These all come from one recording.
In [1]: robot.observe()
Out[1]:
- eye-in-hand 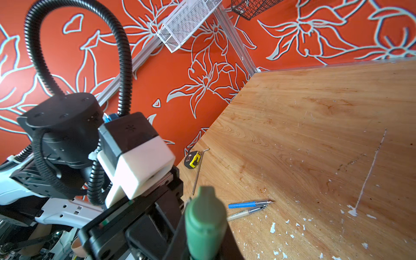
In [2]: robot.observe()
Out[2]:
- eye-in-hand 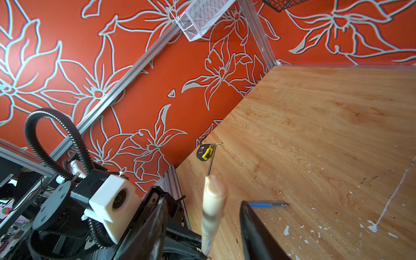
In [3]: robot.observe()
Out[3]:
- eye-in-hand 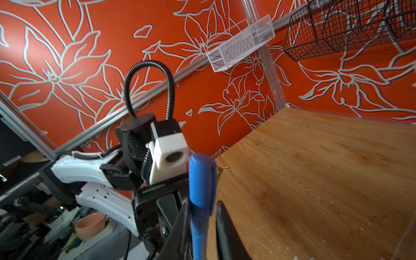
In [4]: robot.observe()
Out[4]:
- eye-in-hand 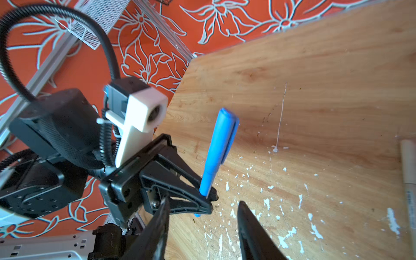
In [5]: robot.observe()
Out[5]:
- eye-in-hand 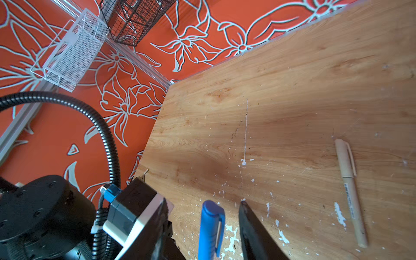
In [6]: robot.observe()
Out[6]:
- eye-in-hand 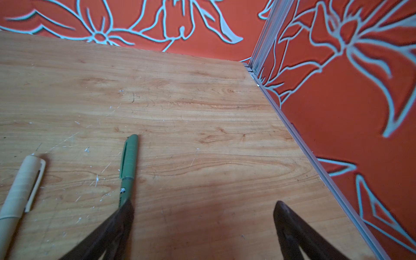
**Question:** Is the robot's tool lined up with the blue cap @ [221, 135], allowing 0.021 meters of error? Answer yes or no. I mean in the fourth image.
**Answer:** No.

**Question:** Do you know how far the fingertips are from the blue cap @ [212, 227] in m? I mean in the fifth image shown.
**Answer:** 0.013 meters away.

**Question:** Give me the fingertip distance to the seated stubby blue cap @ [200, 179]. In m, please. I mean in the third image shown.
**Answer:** 0.029 meters in a straight line.

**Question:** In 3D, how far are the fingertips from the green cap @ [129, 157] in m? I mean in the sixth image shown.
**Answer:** I estimate 0.120 meters.

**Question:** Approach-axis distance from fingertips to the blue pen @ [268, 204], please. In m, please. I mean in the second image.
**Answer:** Roughly 0.182 meters.

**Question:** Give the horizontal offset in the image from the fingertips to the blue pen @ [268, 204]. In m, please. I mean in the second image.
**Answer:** Probably 0.168 meters to the right.

